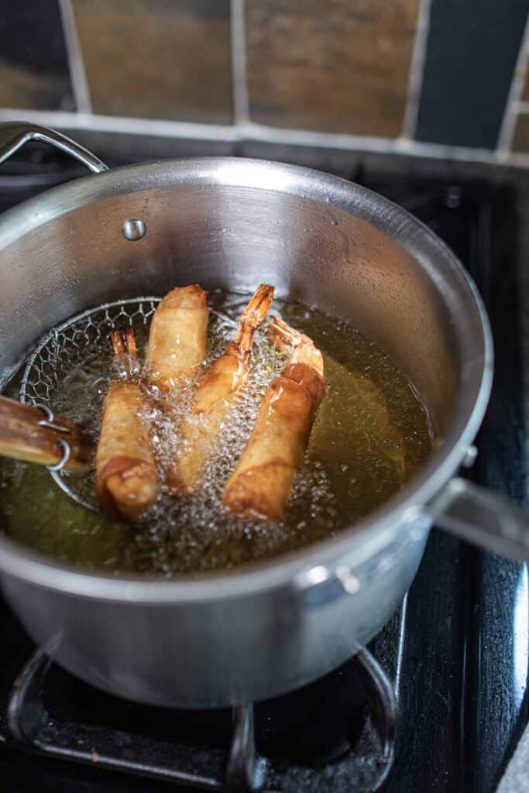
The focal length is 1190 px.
<question>gripper aperture needed for the curled shrimp tail at (253, 317)?</question>
<answer>1 cm</answer>
